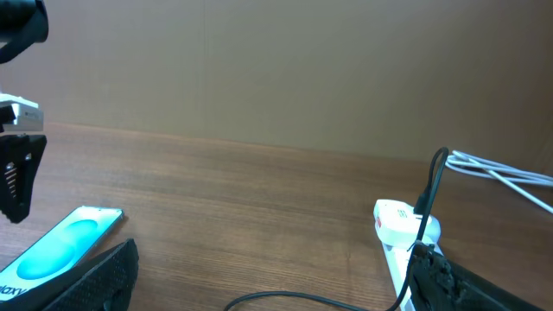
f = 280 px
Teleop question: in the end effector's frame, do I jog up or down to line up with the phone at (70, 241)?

down

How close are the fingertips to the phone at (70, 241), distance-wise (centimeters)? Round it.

34 centimeters

